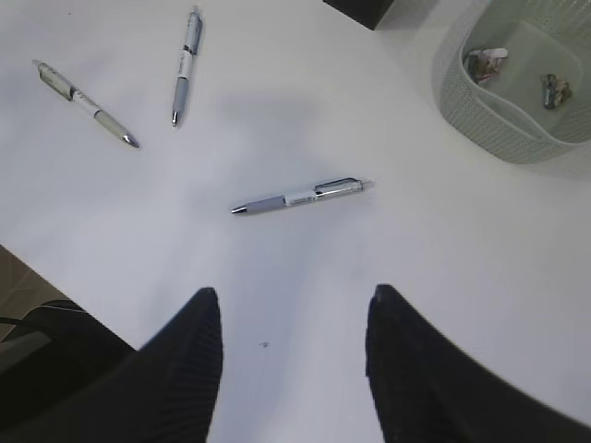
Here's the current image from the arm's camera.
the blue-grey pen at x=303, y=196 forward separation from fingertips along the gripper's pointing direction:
32.2cm.
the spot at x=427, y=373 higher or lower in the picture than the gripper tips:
Lower.
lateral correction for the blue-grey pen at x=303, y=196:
Right.
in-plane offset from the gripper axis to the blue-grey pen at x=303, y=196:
Right by 1.6cm, down by 11.0cm.
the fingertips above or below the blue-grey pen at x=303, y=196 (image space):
Below.
